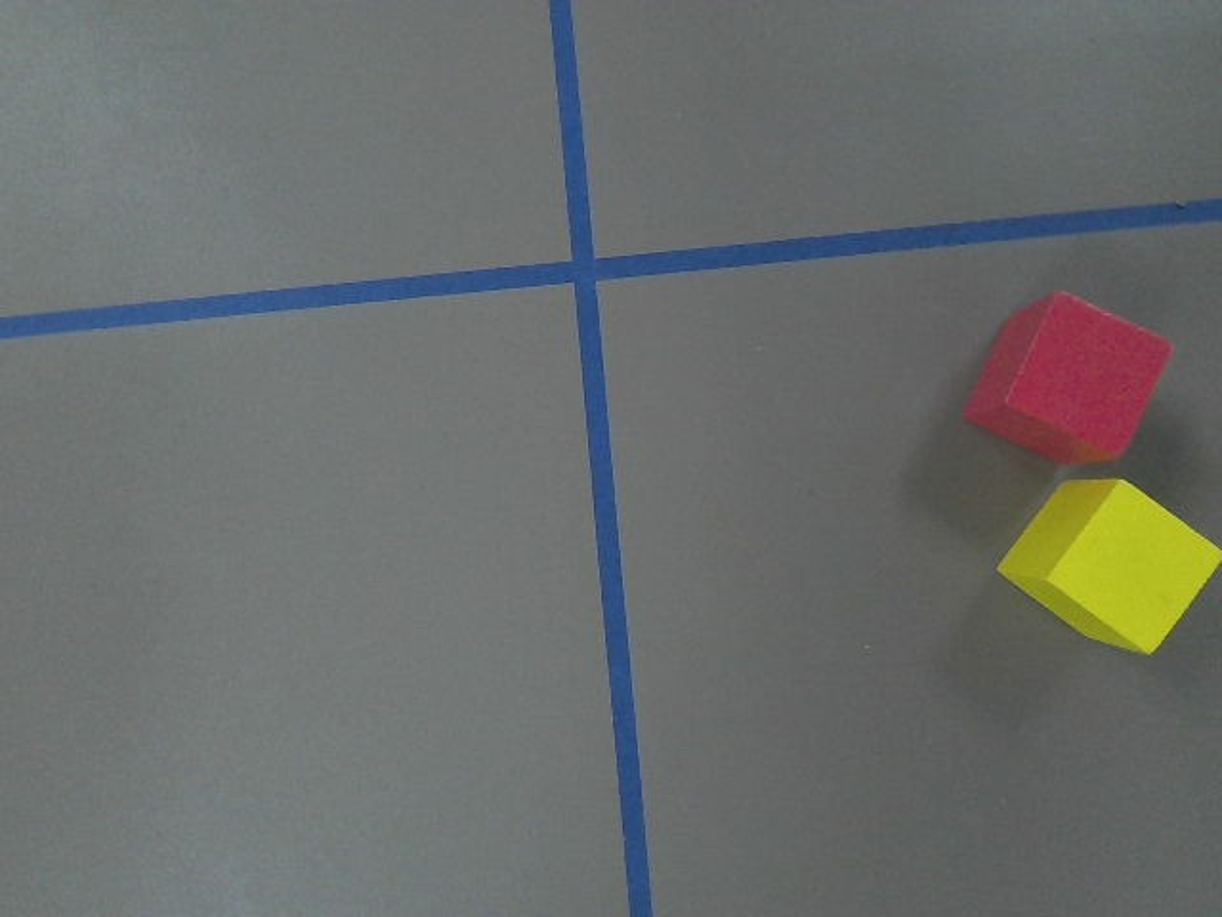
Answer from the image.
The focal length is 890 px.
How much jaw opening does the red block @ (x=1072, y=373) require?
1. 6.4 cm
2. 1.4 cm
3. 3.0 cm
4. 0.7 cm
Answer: 1. 6.4 cm
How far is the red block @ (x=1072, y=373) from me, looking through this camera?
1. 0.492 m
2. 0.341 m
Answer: 2. 0.341 m
